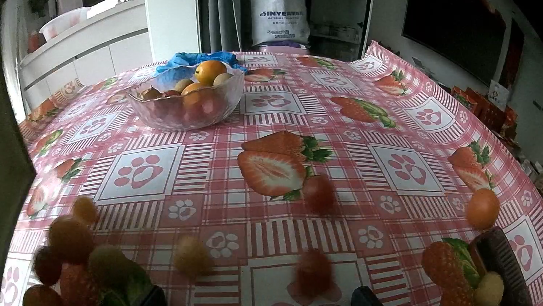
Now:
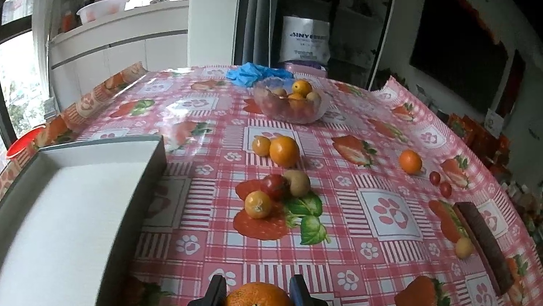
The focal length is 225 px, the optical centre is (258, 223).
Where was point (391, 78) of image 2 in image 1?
[374, 43]
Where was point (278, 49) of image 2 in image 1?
[250, 32]
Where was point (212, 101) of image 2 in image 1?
[110, 118]
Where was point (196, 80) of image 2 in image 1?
[119, 88]
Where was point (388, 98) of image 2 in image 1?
[371, 67]
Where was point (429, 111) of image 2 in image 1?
[426, 79]
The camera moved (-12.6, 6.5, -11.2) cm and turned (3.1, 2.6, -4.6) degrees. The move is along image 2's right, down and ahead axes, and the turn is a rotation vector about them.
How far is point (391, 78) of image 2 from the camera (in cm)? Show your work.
In image 1: (374, 43)
Lens distortion: too large to triangulate
Estimated depth: about 49.3 cm
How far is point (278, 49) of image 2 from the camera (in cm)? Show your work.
In image 1: (250, 32)
Lens distortion: too large to triangulate
Estimated depth: about 102.8 cm
